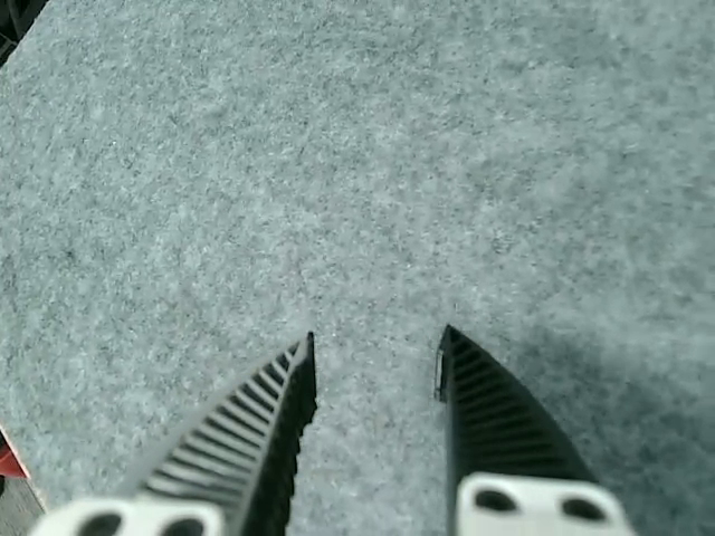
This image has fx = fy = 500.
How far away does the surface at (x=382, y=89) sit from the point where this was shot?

20.0 cm

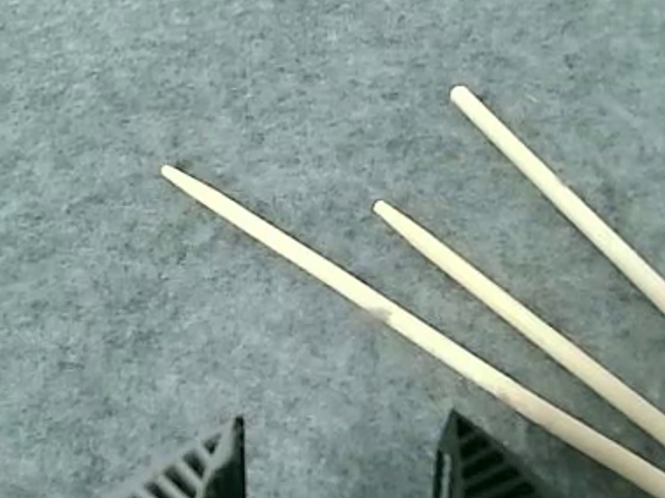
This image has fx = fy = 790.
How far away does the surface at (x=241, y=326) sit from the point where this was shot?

21.2 cm

